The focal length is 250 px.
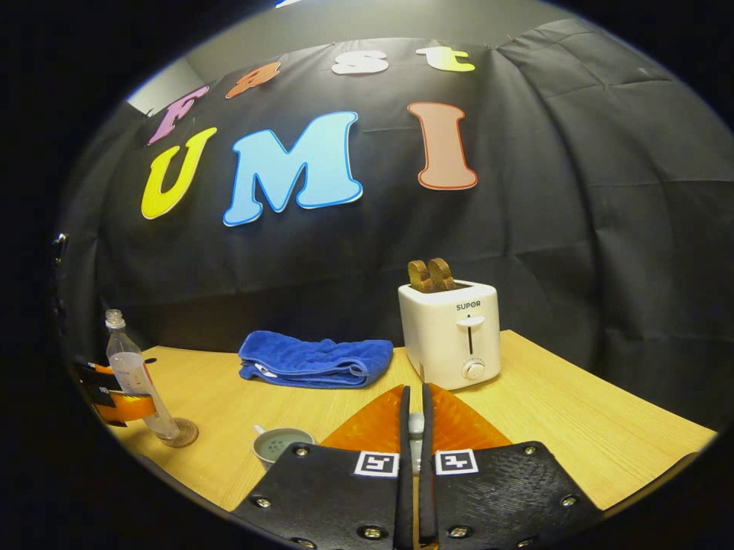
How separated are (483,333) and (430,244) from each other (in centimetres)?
29.6

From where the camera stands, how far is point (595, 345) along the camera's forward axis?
0.36 m

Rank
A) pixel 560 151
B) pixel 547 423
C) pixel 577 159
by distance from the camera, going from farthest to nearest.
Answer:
pixel 560 151 > pixel 577 159 > pixel 547 423

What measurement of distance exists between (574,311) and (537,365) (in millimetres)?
243

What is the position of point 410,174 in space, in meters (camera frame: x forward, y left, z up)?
(0.527, -0.095, 0.270)

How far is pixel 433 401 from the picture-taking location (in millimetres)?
110

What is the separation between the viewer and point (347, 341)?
1.827ft

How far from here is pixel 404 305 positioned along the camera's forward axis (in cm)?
43.2

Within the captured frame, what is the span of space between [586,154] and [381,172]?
51.5 cm

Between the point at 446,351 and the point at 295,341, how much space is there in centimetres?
37.5

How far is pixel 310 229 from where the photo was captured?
526 mm

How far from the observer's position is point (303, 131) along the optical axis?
51.8 cm

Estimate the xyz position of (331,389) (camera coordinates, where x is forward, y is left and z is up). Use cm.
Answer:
(37.4, 6.9, -21.8)

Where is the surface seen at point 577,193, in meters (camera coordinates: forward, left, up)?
(0.384, -0.479, 0.229)

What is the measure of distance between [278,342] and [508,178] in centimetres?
74.2

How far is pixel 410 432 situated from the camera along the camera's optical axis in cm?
8.4

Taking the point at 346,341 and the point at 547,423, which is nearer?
the point at 547,423

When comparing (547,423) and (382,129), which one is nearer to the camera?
(547,423)

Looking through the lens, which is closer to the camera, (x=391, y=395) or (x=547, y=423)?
(x=391, y=395)

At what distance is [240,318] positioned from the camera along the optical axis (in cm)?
54.7

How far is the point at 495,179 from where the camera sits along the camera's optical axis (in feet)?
1.75

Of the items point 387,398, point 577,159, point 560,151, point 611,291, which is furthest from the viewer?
point 560,151

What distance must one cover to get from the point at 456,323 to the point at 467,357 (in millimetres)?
62
